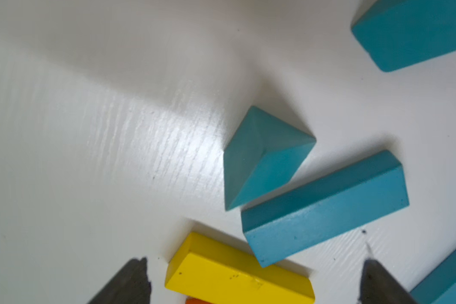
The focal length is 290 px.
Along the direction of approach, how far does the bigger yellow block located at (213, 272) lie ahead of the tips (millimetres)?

Around 44 mm

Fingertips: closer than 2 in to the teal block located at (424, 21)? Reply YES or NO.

NO

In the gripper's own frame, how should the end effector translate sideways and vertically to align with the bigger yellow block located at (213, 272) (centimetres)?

2.3 cm to the left, 6.0 cm down

